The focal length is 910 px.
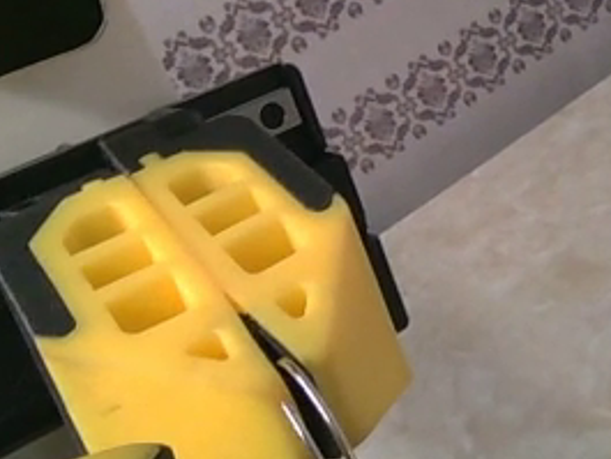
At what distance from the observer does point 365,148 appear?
0.846 meters

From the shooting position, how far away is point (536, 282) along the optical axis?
635 mm

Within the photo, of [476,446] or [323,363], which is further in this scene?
[476,446]

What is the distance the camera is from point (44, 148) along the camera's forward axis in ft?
0.639

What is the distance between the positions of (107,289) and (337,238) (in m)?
0.036

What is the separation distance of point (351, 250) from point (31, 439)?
0.293ft

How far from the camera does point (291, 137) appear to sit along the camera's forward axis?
210 millimetres

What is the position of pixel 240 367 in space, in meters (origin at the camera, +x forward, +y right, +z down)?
(0.123, -0.008, 0.018)

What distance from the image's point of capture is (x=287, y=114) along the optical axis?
0.689 ft

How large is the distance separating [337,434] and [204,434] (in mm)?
18

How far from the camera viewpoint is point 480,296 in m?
0.657

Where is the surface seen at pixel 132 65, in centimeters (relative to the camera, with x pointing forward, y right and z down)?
(19.8, -3.7, -3.5)

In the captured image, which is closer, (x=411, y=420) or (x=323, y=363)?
(x=323, y=363)

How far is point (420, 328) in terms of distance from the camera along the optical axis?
666mm

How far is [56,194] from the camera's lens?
0.172m

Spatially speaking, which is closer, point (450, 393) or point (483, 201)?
point (450, 393)

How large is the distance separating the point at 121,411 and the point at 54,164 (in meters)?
0.072

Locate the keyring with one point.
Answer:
[321, 441]
